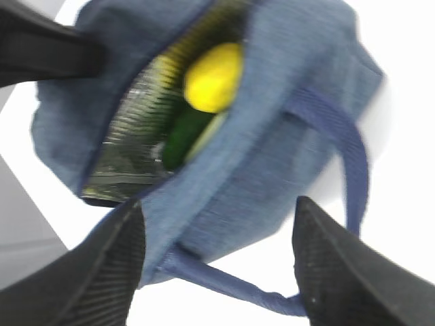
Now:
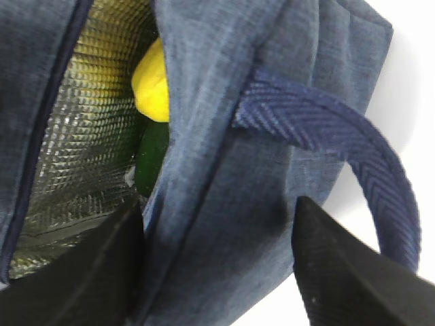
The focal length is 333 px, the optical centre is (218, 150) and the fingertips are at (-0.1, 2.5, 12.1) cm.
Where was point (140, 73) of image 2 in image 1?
[196, 71]
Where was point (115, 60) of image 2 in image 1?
[182, 57]
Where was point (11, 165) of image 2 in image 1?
[98, 114]
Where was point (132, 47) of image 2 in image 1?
[194, 51]
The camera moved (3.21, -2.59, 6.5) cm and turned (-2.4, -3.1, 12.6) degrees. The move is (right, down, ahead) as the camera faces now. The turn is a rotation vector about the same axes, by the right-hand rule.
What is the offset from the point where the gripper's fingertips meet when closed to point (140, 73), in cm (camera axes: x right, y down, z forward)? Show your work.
Match in image 1: (196, 71)
Lens distortion: small
Corrected for the turn = (196, 71) rotated by (2.4, 3.1, -12.6) degrees = (195, 61)
Parallax in x = 195 - 140 = 55 px
Pixels from centre = 195 - 218 = -23 px
Depth = (focal length * move right - pixels from centre * move ahead) / parallax = (333 * 3.21 - (-23) * 6.5) / 55 = (1068.93 - (-149.5)) / 55 = 1218.43 / 55 = 22.2 cm
Right of the camera = (x - centre x) * depth / focal length = (140 - 218) * 22.2 / 333 = -5.2 cm
Down from the camera = (y - centre y) * depth / focal length = (73 - 150) * 22.2 / 333 = -5.1 cm
Offset = (right, down, depth) - fingertips = (-5.2, -5.1, 22.2) - (-0.1, 2.5, 12.1) = (-5.1, -7.6, 10.1) cm
Between the fingers? no
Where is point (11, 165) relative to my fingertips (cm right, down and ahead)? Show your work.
Match in image 1: (98, 114)
Lens distortion: small
Corrected for the turn = (98, 114) rotated by (2.4, 3.1, -12.6) degrees = (111, 125)
Parallax in x = 111 - 11 = 100 px
Pixels from centre = 111 - 218 = -107 px
Depth = (focal length * move right - pixels from centre * move ahead) / parallax = (333 * 3.21 - (-107) * 6.5) / 100 = (1068.93 - (-695.5)) / 100 = 1764.43 / 100 = 17.6 cm
Right of the camera = (x - centre x) * depth / focal length = (11 - 218) * 17.6 / 333 = -10.9 cm
Down from the camera = (y - centre y) * depth / focal length = (165 - 150) * 17.6 / 333 = 0.8 cm
Offset = (right, down, depth) - fingertips = (-10.9, 0.8, 17.6) - (-0.1, 2.5, 12.1) = (-10.8, -1.7, 5.5) cm
Between the fingers? no
